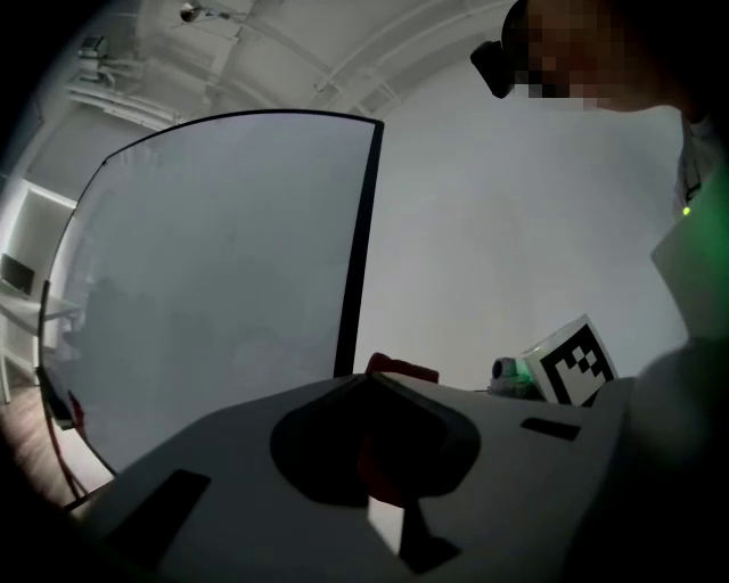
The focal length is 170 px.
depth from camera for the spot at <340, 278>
That's 204mm.
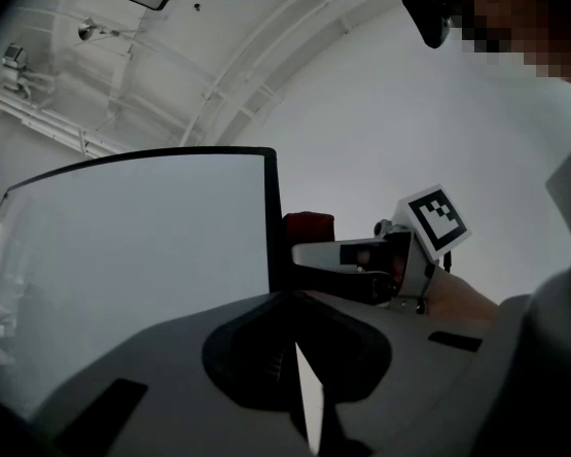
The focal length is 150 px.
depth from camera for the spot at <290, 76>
That's 1325mm.
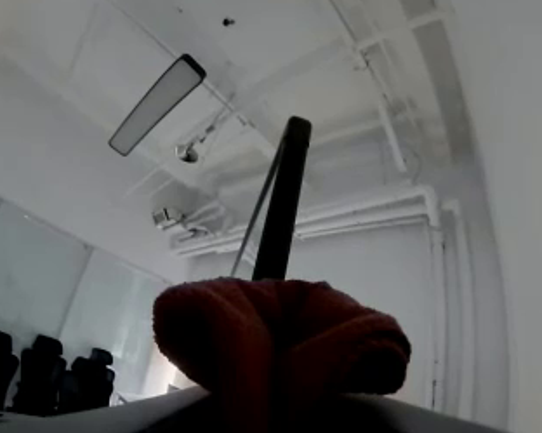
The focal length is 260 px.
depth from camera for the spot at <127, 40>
That's 2020mm.
